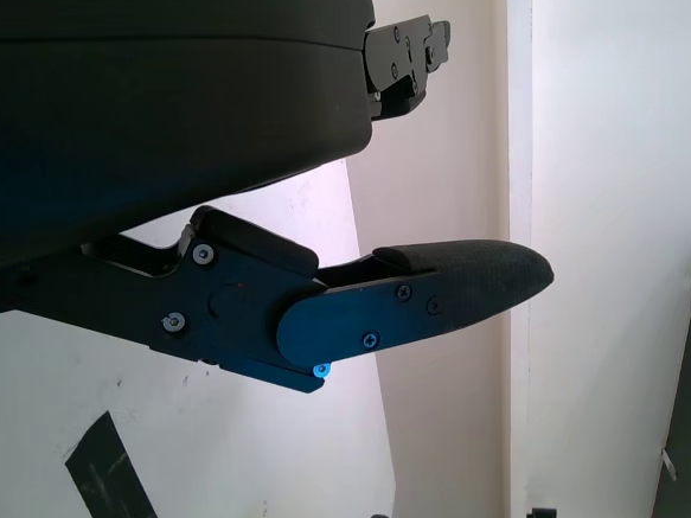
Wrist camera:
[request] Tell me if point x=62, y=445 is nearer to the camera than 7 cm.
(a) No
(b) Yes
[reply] (a)
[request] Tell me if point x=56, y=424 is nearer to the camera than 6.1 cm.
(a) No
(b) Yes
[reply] (a)
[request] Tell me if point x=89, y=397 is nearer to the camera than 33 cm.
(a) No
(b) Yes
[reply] (b)
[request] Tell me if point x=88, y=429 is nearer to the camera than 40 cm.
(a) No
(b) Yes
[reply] (b)
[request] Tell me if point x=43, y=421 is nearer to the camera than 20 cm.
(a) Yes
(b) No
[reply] (a)
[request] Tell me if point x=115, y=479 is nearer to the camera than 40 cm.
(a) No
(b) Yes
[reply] (b)
